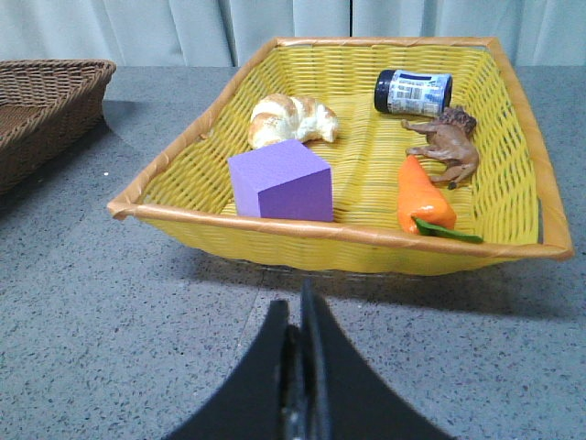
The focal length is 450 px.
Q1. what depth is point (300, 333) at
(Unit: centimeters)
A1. Roughly 9.7 cm.

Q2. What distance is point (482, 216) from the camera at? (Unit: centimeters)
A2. Roughly 35.3 cm.

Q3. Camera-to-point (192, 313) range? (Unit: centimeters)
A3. Roughly 32.5 cm.

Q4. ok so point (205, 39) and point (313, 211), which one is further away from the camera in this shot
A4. Point (205, 39).

